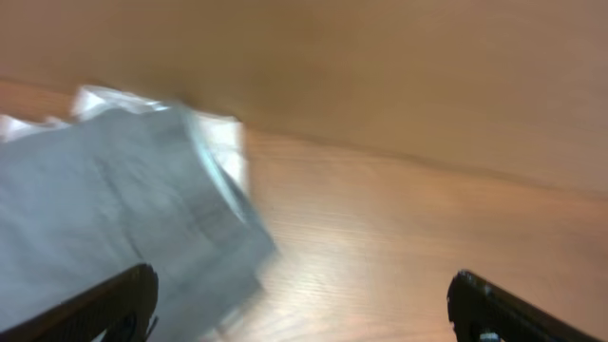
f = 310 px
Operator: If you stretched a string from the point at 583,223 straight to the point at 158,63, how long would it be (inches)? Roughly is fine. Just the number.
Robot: 30
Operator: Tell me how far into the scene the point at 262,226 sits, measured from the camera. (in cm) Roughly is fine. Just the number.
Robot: 38
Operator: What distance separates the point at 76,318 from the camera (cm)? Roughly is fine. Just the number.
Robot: 6
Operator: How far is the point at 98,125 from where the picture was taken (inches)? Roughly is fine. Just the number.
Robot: 14
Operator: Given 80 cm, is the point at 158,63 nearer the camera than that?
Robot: Yep
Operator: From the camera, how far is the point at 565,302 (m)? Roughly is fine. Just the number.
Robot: 0.50
